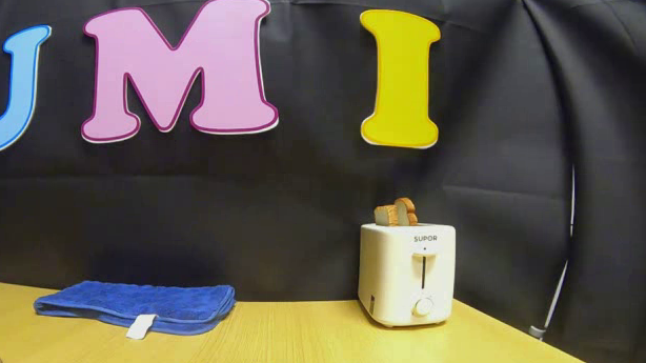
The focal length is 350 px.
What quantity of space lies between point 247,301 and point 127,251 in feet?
0.890

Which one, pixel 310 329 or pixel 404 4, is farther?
pixel 404 4

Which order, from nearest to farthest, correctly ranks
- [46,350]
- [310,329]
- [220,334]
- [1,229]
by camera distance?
1. [46,350]
2. [220,334]
3. [310,329]
4. [1,229]

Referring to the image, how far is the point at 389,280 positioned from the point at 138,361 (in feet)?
1.166

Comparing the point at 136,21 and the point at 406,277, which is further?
the point at 136,21

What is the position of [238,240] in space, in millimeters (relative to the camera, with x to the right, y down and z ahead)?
(-158, 126, 608)

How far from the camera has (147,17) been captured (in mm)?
533

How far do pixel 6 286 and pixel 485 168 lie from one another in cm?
114.0

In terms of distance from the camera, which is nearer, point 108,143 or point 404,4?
point 108,143

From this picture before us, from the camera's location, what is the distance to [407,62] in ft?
1.994

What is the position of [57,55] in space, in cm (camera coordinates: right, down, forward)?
(-51.8, -33.4, 49.9)

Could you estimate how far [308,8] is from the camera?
587 millimetres

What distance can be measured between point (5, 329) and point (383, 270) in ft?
1.959

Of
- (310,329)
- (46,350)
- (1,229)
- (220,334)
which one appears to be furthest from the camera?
(1,229)

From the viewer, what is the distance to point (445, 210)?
2.089ft

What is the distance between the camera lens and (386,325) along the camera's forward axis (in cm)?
45.4

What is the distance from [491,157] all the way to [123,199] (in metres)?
0.739

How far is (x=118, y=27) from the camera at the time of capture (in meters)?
0.521

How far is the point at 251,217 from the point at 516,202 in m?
0.551

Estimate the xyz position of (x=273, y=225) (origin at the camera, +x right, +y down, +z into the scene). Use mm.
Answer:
(-92, 93, 617)

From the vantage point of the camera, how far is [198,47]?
555mm

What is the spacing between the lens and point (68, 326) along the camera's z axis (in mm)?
368

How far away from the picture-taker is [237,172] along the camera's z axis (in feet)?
1.954
